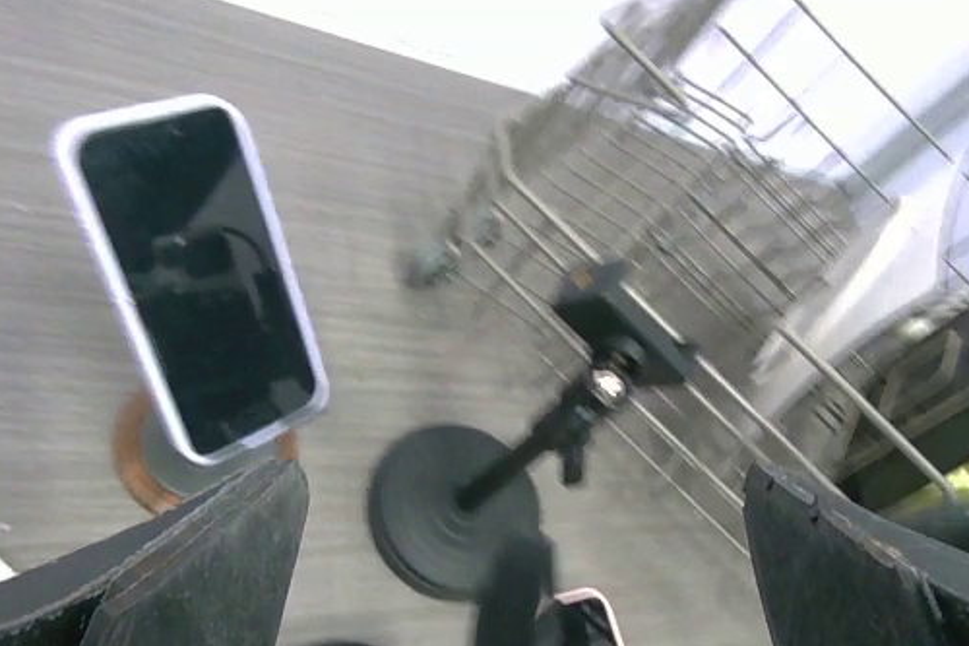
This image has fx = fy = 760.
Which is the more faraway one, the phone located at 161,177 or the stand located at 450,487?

stand

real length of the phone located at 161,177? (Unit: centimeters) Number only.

15.4

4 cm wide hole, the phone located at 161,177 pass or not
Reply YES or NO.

NO

